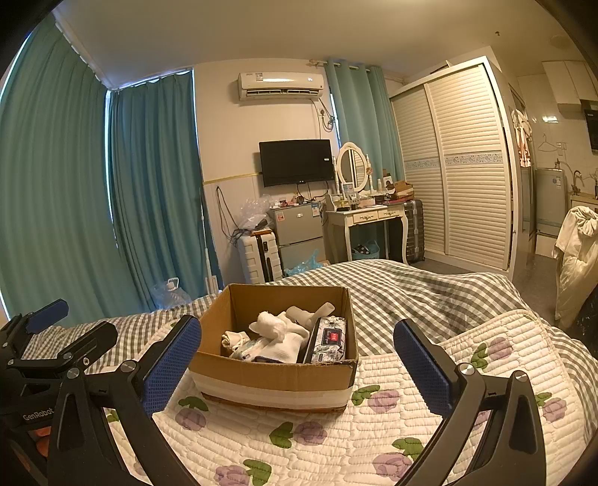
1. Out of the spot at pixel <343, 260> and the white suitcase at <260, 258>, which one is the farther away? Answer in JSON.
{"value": "spot at pixel <343, 260>"}
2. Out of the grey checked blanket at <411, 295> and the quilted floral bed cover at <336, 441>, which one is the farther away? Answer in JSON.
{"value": "grey checked blanket"}
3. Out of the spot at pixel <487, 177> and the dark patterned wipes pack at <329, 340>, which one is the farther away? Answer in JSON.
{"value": "spot at pixel <487, 177>"}
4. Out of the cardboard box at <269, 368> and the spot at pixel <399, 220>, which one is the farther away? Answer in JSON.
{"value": "spot at pixel <399, 220>"}
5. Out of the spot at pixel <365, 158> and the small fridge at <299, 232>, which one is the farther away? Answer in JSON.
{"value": "spot at pixel <365, 158>"}
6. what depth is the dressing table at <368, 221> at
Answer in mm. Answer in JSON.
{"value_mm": 1988}
